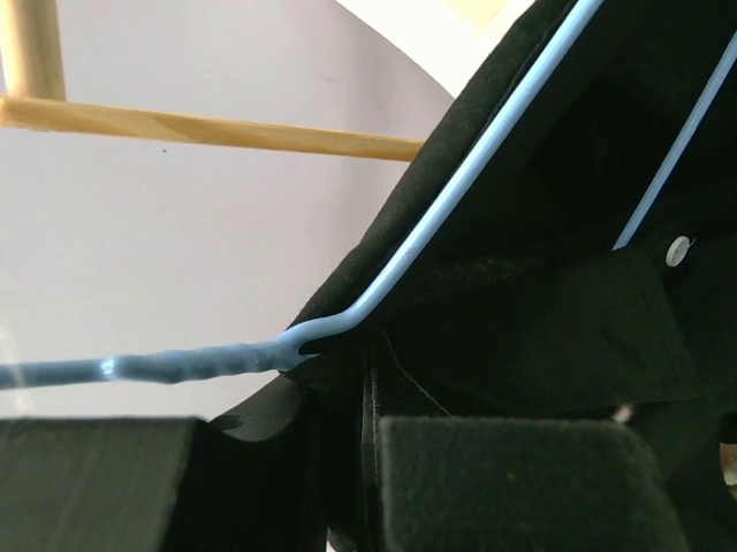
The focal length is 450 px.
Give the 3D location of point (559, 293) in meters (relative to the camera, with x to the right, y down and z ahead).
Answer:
(0.065, 0.004, 0.156)

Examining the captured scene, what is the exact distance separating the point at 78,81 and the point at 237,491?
0.511 metres

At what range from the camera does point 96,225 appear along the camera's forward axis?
45.4 cm

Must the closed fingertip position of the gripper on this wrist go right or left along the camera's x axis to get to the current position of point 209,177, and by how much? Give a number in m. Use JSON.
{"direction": "left", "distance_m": 0.169}

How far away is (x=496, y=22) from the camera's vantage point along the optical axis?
14.81 inches

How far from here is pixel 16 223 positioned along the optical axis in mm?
428

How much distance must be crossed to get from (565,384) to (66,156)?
48.2 cm

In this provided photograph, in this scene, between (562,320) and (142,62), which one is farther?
(142,62)

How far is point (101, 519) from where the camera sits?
0.095 feet

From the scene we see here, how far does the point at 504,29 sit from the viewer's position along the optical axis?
376 mm

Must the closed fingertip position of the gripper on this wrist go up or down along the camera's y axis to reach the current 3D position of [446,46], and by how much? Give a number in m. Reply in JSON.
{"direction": "up", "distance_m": 0.232}

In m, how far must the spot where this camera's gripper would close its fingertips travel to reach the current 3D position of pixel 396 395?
0.061

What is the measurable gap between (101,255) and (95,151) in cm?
10.4

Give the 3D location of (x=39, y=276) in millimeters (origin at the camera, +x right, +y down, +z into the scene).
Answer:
(-332, -6, 445)

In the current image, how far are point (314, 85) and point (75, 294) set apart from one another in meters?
0.339

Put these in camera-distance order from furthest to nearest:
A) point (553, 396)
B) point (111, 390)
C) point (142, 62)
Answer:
point (111, 390) > point (142, 62) > point (553, 396)

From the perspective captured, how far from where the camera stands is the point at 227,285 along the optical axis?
0.523 m

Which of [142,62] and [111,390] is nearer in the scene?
[142,62]

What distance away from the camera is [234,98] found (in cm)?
47.6

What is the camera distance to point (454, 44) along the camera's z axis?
400 mm

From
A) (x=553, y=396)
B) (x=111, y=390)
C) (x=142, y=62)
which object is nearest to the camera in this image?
(x=553, y=396)

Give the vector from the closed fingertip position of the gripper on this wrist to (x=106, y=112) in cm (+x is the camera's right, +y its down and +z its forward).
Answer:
(-14.9, -11.8, 11.3)

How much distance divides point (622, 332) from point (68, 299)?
503 mm

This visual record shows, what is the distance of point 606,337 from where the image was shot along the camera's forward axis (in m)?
0.154

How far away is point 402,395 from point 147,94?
0.472 m

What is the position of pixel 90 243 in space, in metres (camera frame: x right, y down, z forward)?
(-0.288, -0.040, 0.456)
